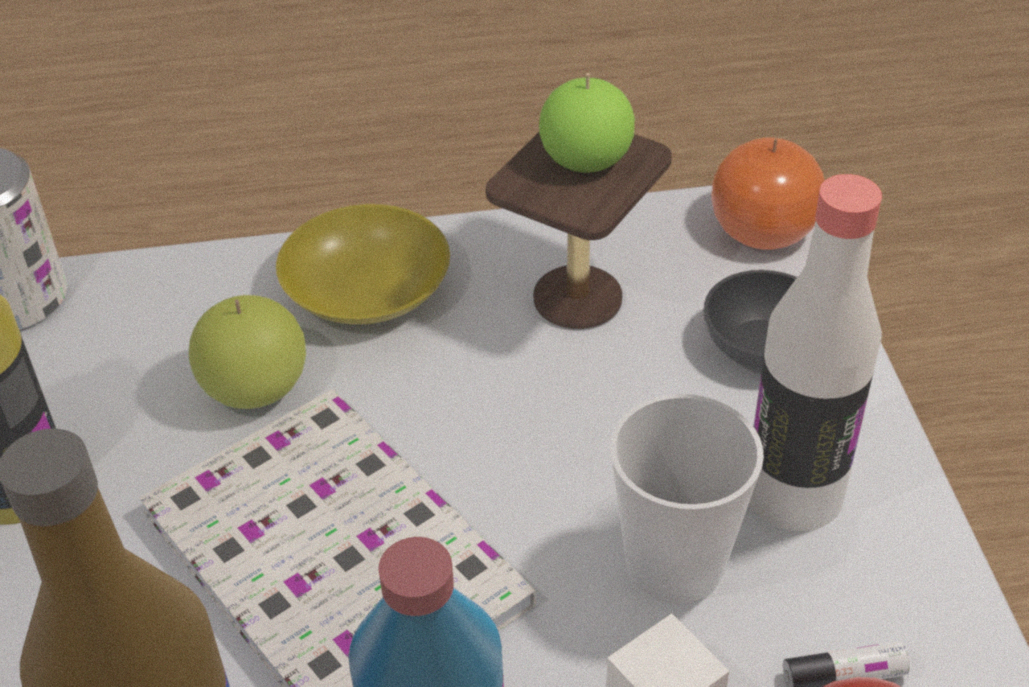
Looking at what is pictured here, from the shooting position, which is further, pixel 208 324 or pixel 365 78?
pixel 365 78

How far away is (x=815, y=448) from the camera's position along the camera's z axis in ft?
2.541

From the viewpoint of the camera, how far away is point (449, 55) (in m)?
2.362

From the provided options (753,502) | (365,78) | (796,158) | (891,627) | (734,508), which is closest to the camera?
(734,508)

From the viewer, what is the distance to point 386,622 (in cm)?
57.5

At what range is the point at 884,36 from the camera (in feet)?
7.802

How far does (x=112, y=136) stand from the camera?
221.6 centimetres

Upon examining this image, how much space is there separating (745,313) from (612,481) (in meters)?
0.172

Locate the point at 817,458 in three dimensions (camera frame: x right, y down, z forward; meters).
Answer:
(0.171, 0.065, 0.781)

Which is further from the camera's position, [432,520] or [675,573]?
[432,520]

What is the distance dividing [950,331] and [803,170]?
98.2 centimetres

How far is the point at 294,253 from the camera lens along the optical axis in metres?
0.986

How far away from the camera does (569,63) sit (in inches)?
92.09

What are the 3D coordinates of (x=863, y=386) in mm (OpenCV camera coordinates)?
(189, 23, 752)

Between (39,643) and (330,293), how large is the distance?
47.8cm

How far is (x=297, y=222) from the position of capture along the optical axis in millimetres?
2053

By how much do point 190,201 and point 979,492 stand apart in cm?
119.6

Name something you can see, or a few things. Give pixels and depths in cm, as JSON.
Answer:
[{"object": "cup", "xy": [685, 471], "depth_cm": 80.0}, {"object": "book", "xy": [316, 537], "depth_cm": 81.1}]
